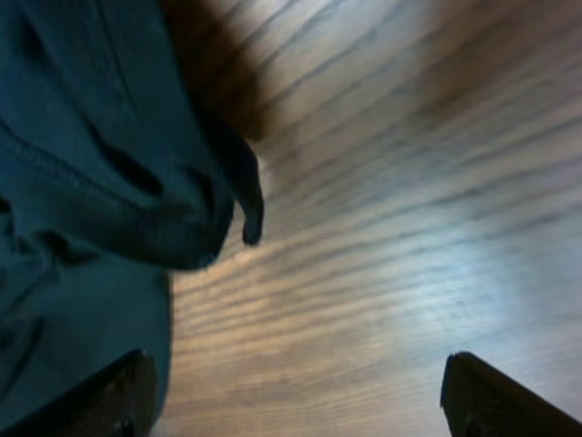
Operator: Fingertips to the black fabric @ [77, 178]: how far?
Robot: approx. 0.09 metres
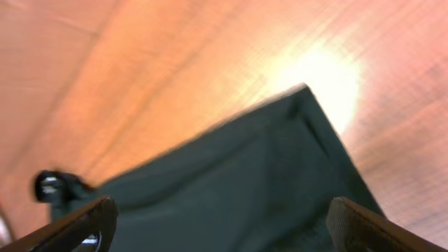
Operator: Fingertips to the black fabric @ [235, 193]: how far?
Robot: approx. 0.18 metres
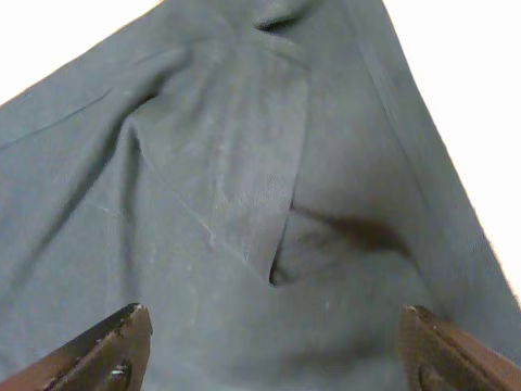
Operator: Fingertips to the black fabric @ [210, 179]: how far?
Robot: approx. 0.14 metres
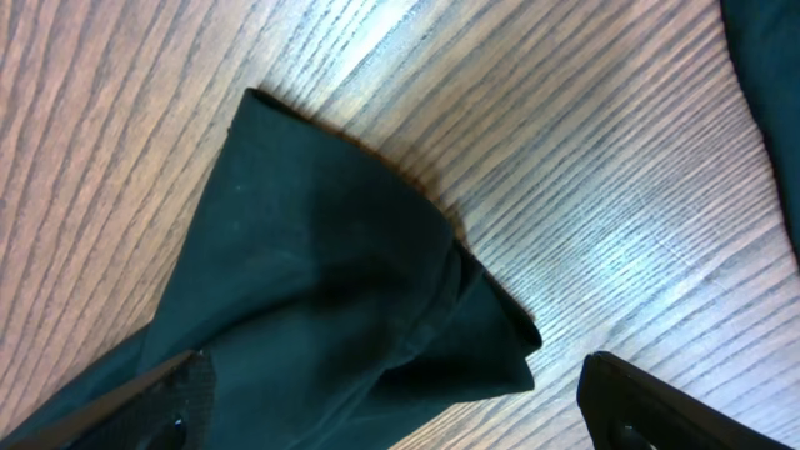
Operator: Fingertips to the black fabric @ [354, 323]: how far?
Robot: approx. 0.10 metres
